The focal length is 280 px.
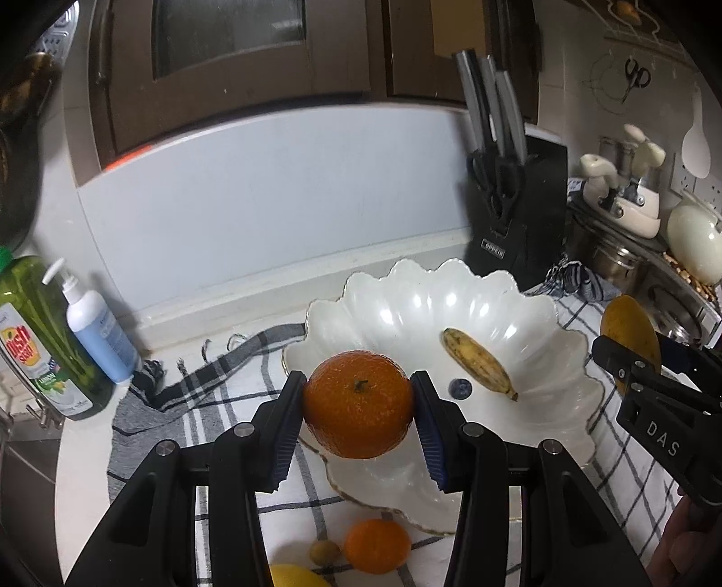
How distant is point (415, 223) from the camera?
381mm

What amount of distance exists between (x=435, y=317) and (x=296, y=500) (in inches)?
9.53

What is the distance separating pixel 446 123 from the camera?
11.64 inches

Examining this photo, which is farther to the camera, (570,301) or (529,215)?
(570,301)

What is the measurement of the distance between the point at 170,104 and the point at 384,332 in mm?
379

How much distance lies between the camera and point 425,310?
0.32m

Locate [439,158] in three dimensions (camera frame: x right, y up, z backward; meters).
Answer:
(0.111, 0.201, -0.326)

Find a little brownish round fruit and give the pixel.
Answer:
(324, 552)

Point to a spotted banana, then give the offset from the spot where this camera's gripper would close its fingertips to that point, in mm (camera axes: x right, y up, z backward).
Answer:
[479, 364], offset (118, -21, -118)

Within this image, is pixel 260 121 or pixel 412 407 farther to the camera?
pixel 260 121

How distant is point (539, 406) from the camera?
217mm

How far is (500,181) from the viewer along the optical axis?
270 mm

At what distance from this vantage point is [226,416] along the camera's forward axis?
24.7 cm

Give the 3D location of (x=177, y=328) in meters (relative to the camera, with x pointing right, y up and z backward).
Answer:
(-0.241, -0.029, -0.316)

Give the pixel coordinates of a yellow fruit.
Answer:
(293,577)

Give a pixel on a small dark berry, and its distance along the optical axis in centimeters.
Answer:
(460,387), 24.3 centimeters

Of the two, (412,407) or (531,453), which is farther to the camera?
(412,407)

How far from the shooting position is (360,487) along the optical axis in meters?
0.15

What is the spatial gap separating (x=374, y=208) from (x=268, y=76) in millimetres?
219

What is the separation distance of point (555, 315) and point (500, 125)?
0.703 feet

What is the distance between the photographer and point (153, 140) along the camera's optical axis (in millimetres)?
224
